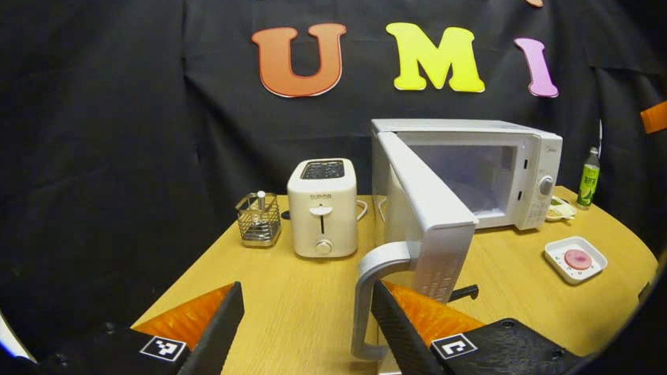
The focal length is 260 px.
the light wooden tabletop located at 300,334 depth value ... 0.29 meters.
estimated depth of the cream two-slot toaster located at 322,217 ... 0.44 meters.
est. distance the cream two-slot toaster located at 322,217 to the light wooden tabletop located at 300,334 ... 0.23 meters.
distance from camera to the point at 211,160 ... 0.82 meters.
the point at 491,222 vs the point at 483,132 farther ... The point at 491,222.
